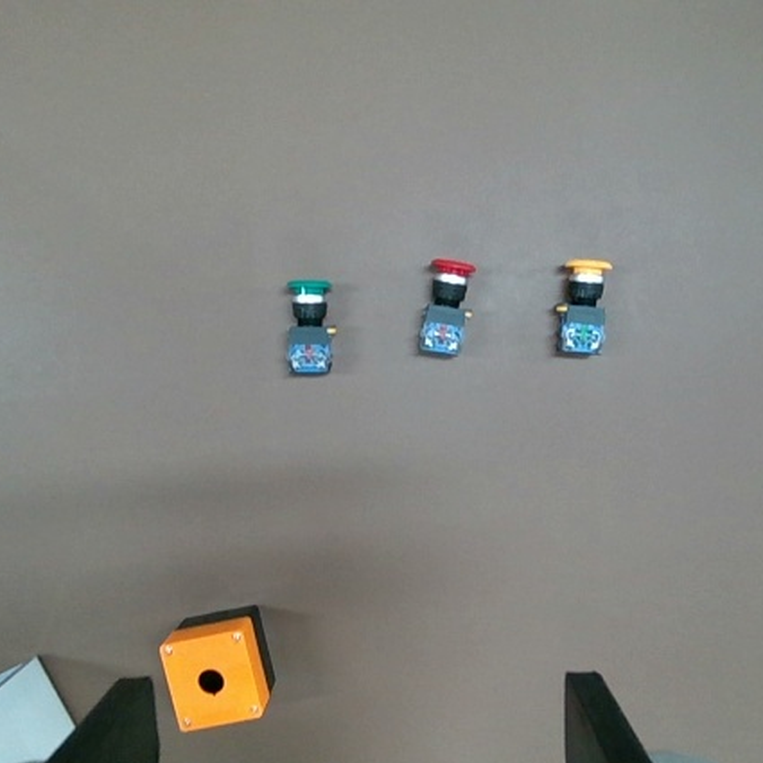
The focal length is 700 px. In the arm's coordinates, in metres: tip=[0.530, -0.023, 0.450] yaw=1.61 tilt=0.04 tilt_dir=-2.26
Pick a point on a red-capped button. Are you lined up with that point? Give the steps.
Red-capped button: at (456, 268)
Where the gripper would land: (404, 455)
Offset right in the picture: about 0.047 m
Offset up in the picture: about 0.156 m
Picture right, in the arm's axes = (cos(yaw), sin(yaw)) = (cos(1.61), sin(1.61)) = (-0.039, 0.999)
Picture up, in the arm's axes = (-sin(yaw), cos(yaw)) = (-0.999, -0.039)
Move = offset right * picture right + offset up * picture up = 0.047 * (-0.039, 0.999) + 0.156 * (-0.999, -0.039) = (-0.158, 0.041) m
New position = tip + move = (0.530, -0.023) + (-0.158, 0.041) = (0.372, 0.018) m
Distance to move = sqrt((-0.158)^2 + 0.041^2) = 0.163 m
Lined up (within 0.02 m)? 0.163 >= 0.02, so no
